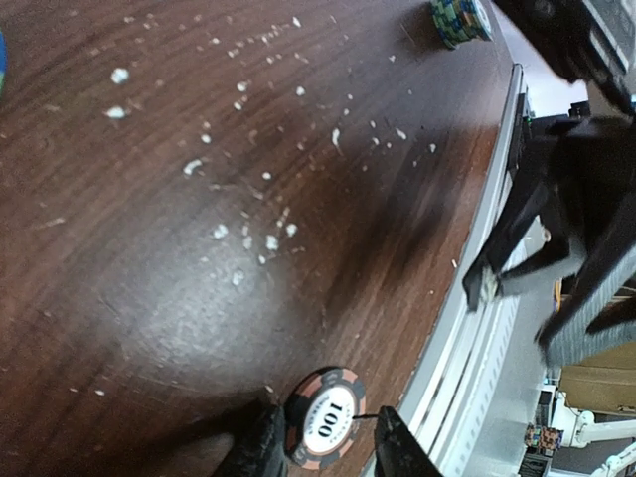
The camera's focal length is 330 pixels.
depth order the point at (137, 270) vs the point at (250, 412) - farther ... the point at (250, 412)
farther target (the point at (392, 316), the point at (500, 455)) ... the point at (500, 455)
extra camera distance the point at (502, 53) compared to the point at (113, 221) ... 29.0 centimetres
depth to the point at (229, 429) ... 8.3 centimetres
